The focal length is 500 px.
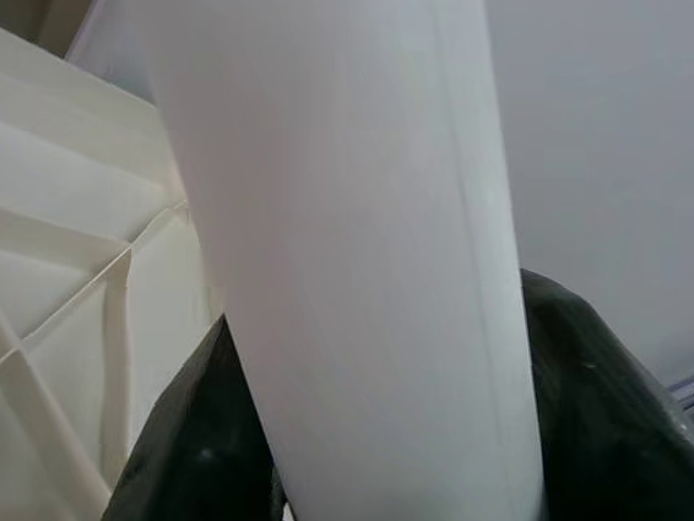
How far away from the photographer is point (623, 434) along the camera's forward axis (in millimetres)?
55

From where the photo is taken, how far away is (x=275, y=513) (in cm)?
6.2

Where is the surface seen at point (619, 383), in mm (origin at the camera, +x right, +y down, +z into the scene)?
(32, 15, 58)

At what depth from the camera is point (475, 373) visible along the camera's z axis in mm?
54

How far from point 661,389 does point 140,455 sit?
2.54 inches

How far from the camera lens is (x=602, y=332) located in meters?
0.066

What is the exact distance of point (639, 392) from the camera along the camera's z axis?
5.7 cm

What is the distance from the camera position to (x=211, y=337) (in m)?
0.070

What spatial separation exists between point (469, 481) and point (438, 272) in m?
0.024

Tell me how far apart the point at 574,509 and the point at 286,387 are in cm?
3.7

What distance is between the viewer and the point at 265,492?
0.060 meters

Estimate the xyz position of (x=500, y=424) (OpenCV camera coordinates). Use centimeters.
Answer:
(1.7, 1.9, 5.6)

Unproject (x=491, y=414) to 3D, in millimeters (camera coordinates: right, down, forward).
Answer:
(16, 17, 55)

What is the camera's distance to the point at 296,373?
0.056 metres

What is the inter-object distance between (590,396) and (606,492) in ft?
0.034

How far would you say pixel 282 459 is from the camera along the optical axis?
0.060 m

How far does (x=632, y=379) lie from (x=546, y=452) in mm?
14

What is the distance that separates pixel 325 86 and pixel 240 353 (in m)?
0.032
